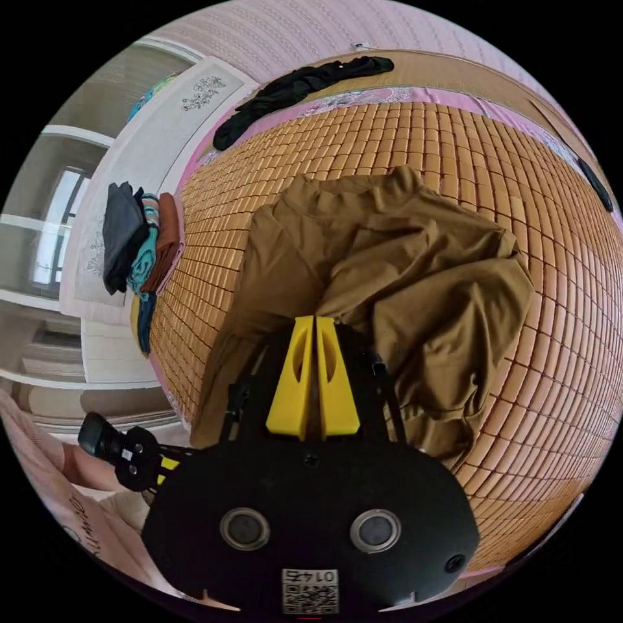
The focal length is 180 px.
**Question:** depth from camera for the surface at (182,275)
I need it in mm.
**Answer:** 464

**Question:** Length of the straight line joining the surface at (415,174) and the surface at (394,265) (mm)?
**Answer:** 144

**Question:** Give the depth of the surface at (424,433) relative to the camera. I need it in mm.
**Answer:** 152

